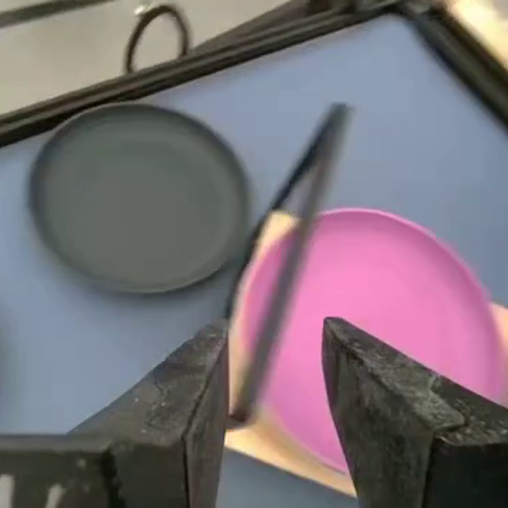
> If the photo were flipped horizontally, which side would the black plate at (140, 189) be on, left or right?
Right.
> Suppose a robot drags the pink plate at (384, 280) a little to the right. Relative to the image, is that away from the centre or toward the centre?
Away from the centre.
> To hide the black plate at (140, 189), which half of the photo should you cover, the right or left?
Left.
